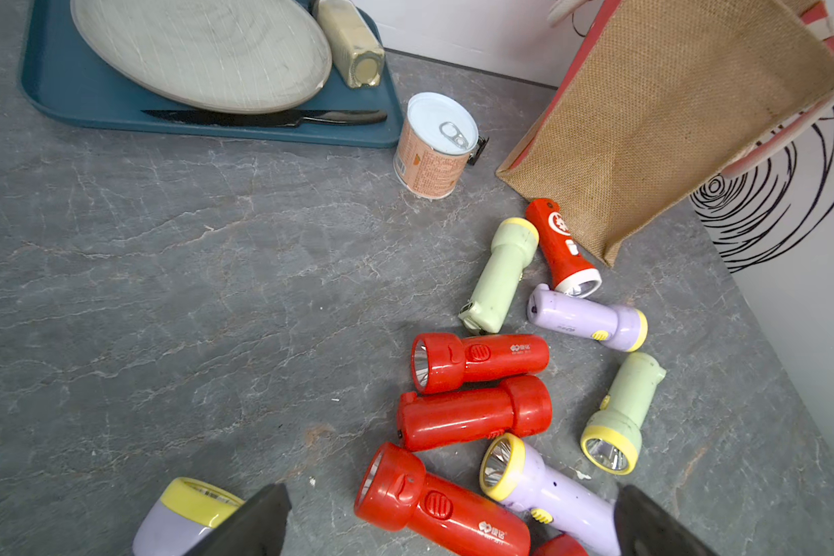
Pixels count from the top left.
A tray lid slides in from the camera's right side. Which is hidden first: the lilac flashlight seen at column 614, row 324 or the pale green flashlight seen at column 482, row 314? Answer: the lilac flashlight
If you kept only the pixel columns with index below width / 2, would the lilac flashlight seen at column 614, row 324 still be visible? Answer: no
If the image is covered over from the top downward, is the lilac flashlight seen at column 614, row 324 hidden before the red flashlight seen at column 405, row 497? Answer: yes
